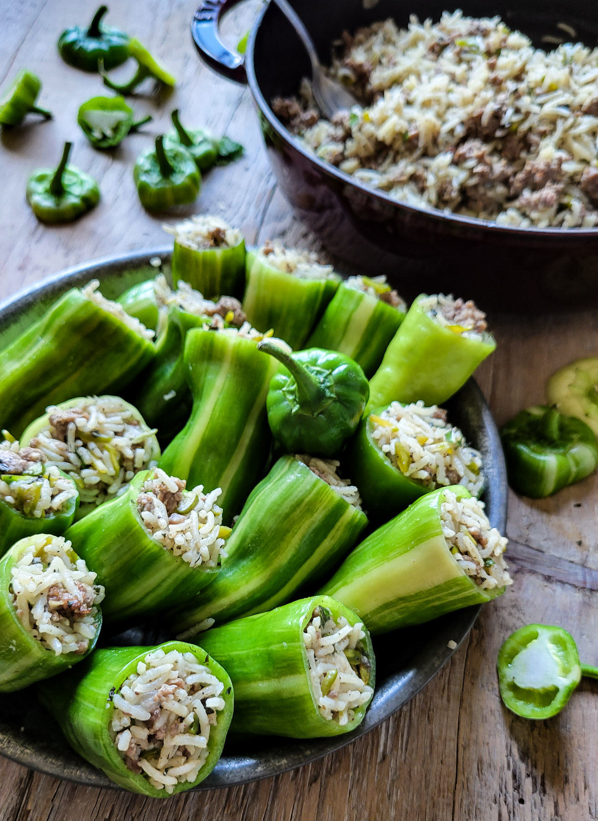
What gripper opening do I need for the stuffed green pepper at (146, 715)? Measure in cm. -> 5.7
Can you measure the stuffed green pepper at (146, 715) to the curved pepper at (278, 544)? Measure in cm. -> 11.2
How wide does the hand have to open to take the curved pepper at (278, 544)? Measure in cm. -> 4.7
